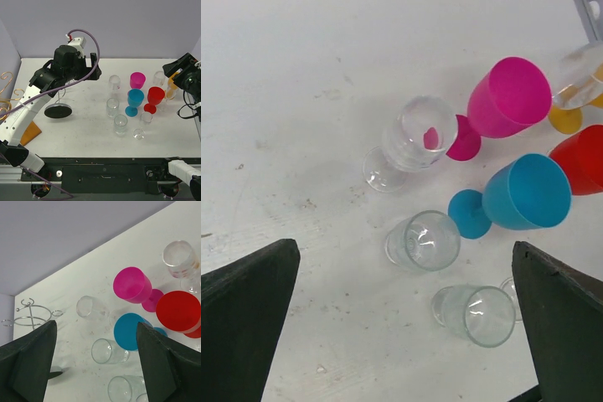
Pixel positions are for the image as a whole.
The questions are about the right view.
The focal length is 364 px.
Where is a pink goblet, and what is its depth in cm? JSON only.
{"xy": [509, 98], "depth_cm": 43.6}
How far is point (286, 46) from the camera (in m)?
0.502
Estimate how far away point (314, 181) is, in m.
0.484
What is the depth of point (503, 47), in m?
0.623
